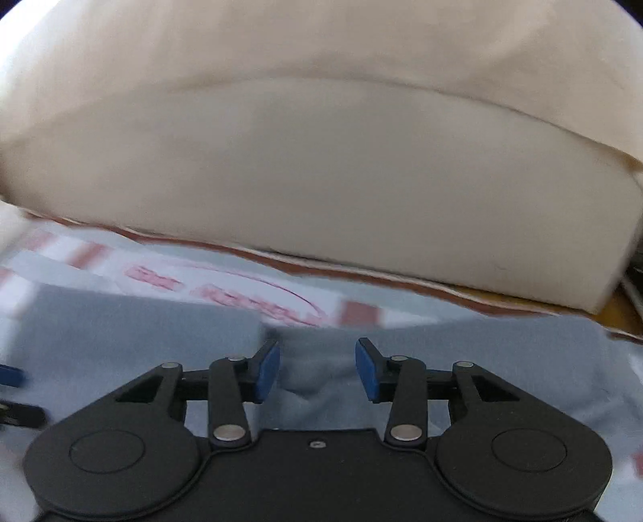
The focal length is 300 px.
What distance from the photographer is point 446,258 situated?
0.341 metres

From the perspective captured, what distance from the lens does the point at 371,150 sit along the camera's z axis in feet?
0.944

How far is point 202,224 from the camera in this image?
1.293 feet

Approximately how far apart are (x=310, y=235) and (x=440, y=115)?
0.688 ft

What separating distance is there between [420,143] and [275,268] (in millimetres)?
218

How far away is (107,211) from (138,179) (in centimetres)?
11.9

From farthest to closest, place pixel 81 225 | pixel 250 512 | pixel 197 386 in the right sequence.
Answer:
pixel 81 225 > pixel 197 386 > pixel 250 512

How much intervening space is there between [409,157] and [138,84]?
1.190ft

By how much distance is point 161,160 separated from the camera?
35.2 cm

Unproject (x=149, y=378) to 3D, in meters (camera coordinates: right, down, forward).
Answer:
(-0.050, 0.032, 0.075)

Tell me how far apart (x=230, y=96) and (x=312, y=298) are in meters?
0.245

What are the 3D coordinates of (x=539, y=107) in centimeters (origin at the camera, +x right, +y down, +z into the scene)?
(23.9, -17.8, 21.1)

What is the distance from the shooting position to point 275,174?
33.0cm

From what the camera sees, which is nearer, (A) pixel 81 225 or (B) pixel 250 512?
(B) pixel 250 512

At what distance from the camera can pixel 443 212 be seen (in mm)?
309

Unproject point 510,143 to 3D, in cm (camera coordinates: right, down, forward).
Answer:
(20.7, -13.8, 24.2)

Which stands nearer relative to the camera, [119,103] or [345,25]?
[345,25]

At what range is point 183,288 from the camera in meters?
0.316

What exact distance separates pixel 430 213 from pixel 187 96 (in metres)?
0.319

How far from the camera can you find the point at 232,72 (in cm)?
26.0

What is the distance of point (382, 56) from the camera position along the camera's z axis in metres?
0.224

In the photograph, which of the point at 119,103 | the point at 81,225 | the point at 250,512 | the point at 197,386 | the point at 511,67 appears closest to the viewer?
the point at 250,512

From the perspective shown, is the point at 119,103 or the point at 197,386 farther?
the point at 119,103
